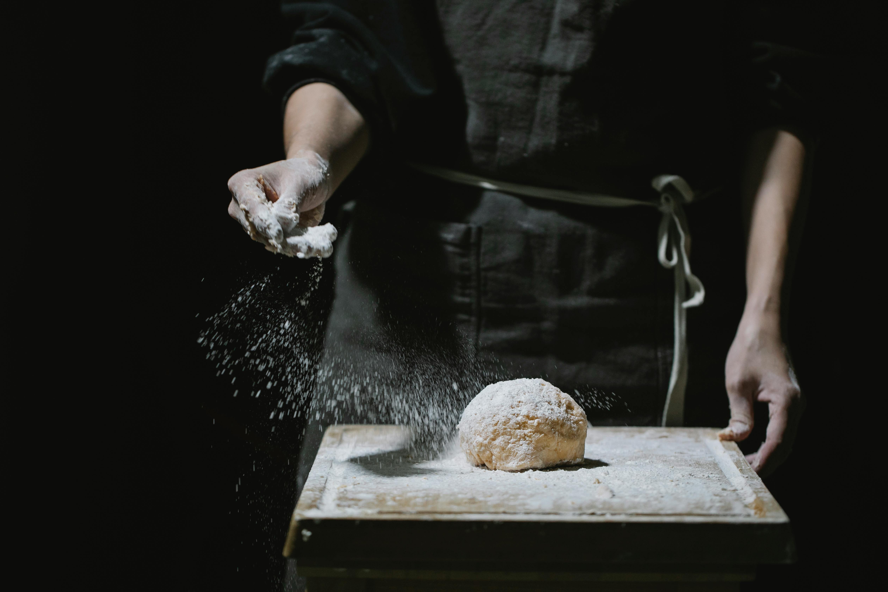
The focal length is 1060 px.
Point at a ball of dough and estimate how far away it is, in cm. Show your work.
Pixel: (523, 426)
Endpoints: (457, 426), (585, 427)
Size in the image = √((585 - 457)² + (427 - 426)²) = 128 px
True size ≈ 13.3 cm
Depth = focal length · true size / size in the image = 1060 · 13.3 / 128 = 110.1 cm
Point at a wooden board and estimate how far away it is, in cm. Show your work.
Pixel: (537, 503)
Endpoints: (299, 500), (782, 510)
Size in the image = √((782 - 299)² + (510 - 500)²) = 483 px
True size ≈ 43.7 cm
Depth = focal length · true size / size in the image = 1060 · 43.7 / 483 = 95.9 cm
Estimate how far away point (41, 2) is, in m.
1.395
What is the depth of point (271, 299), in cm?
124.8
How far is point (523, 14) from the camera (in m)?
1.323
